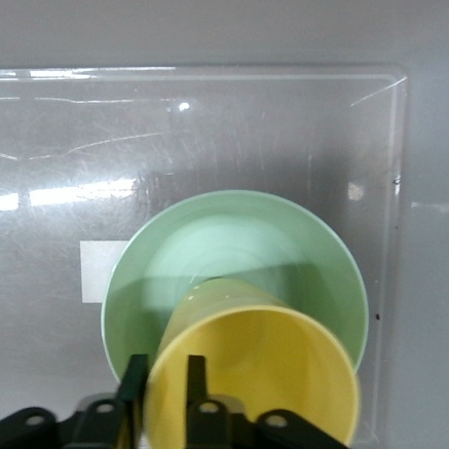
- Which way should I jog the tool to line it up with the yellow cup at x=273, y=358, left or right?
= right
- Which ways, and how much each, should the gripper shift so its fingertips land on the small white label, in mm? Just the number. Use signs: + is right and down and forward.
= (-41, -50, 64)
- Fingertips to the mint-green bowl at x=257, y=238: how far, in mm? Just the number.
= 97
- distance from camera to the yellow cup, in mm? Just the number.
= 199
